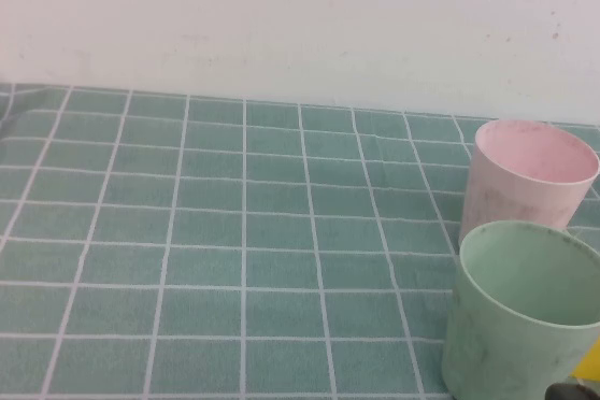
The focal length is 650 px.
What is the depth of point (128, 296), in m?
0.40
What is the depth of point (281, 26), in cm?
58.5
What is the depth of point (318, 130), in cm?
59.7
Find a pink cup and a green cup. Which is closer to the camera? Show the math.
Pink cup: at (528, 184), depth ≈ 40.2 cm
Green cup: at (526, 323), depth ≈ 30.0 cm
Compare the depths: 30.0 < 40.2
Closer to the camera: green cup
